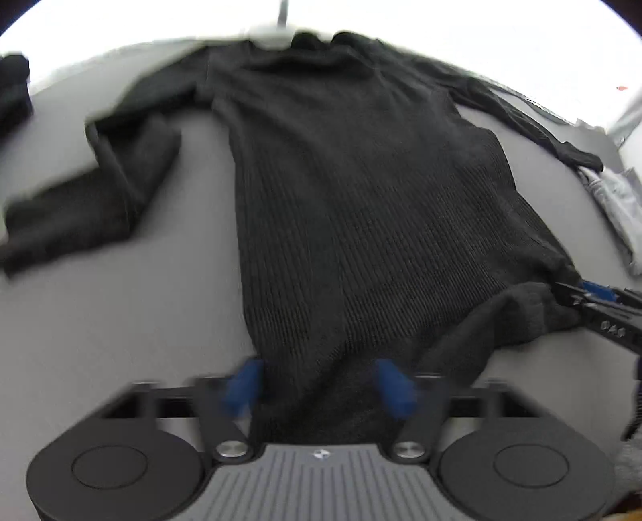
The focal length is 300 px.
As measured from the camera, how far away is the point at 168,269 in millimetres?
191

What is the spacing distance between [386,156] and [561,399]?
0.911ft

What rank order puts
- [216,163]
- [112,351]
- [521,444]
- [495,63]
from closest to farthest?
[521,444] → [112,351] → [216,163] → [495,63]

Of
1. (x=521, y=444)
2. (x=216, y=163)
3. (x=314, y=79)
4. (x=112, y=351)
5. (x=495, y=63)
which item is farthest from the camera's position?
(x=495, y=63)

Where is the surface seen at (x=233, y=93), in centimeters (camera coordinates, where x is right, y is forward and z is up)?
(-9.5, 26.9, 21.9)

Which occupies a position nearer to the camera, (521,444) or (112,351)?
(521,444)

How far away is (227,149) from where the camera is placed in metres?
0.246

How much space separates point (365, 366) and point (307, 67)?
37.3 centimetres

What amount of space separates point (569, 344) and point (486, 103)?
40.0 centimetres

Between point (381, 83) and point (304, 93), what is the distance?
4.38 inches

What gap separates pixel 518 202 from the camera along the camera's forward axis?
25.7 centimetres

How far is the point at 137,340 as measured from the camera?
0.552ft

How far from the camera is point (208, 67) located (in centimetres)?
30.3

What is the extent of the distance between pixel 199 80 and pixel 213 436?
38.1cm

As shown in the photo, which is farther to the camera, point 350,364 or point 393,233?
point 393,233

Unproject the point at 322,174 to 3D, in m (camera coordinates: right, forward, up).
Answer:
(0.002, 0.225, 0.092)

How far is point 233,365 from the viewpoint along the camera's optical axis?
173 millimetres

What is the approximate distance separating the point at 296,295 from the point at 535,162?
1.420 ft

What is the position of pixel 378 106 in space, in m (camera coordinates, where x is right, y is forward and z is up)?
(0.067, 0.290, 0.210)

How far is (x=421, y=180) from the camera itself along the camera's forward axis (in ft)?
0.793

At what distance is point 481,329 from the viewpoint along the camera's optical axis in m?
0.187

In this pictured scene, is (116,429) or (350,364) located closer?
(116,429)

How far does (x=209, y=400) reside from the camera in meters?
0.081
